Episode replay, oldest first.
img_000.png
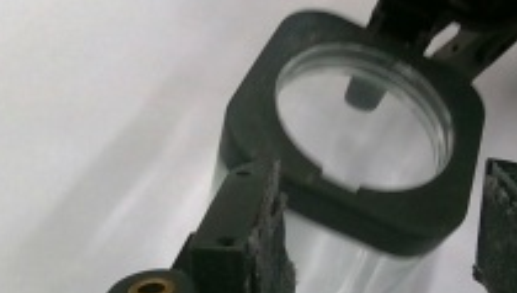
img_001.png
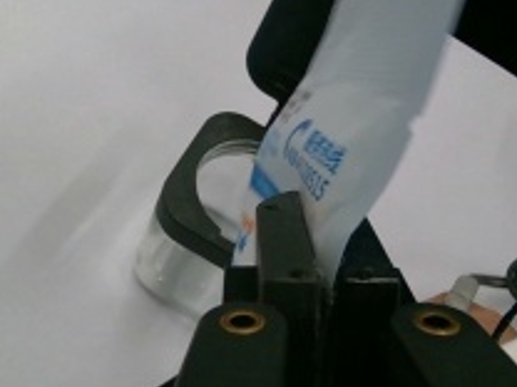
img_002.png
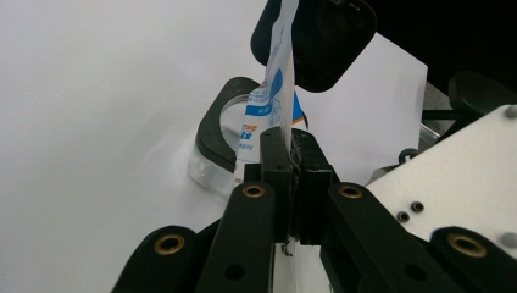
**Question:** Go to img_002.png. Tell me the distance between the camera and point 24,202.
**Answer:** 0.197 m

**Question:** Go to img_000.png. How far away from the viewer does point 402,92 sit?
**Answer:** 0.182 m

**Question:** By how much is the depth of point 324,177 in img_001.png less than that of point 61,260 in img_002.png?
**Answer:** 0.085 m

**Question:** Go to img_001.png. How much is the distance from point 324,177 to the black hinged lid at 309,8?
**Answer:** 0.155 m

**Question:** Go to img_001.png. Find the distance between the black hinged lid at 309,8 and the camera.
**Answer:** 0.239 m

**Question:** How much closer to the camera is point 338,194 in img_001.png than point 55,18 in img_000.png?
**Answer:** 0.176 m

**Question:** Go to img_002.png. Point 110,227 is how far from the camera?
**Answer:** 0.209 m

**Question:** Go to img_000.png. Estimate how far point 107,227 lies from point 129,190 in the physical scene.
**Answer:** 0.019 m

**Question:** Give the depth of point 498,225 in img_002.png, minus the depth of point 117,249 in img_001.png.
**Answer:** -0.193 m

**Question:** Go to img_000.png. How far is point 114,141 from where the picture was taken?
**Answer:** 0.237 m

